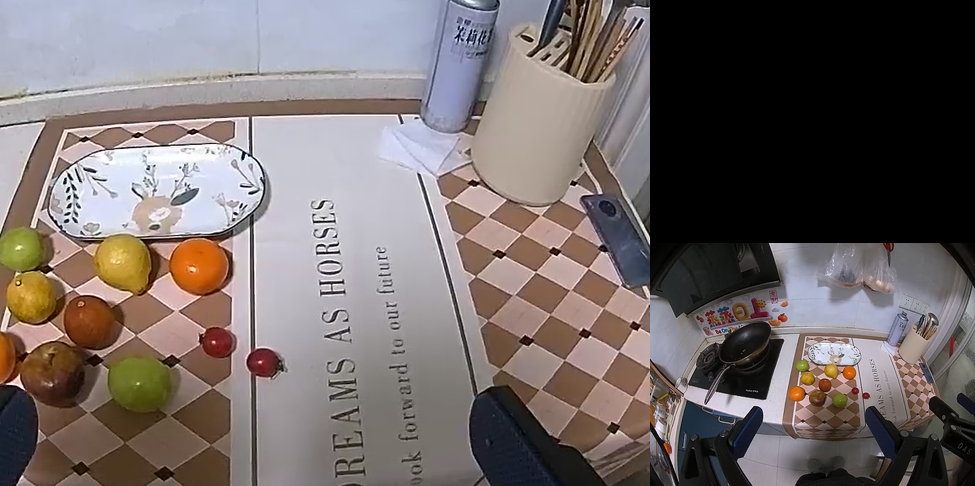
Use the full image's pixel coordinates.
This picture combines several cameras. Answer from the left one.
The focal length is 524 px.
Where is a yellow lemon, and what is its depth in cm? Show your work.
Location: (124, 263)
Endpoints: (95, 252), (153, 273)
Span in pixels = sqrt((153 - 95)**2 + (273 - 252)**2) = 62 px
Physical span ~ 6.7 cm
Depth = focal length * physical span / span in pixels = 524 * 6.7 / 62 = 56.6 cm
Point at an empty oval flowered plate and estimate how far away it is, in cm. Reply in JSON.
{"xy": [158, 191], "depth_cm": 64.9}
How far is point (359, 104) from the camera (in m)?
0.755
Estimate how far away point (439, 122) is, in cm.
70.2
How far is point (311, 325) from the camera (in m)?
0.531
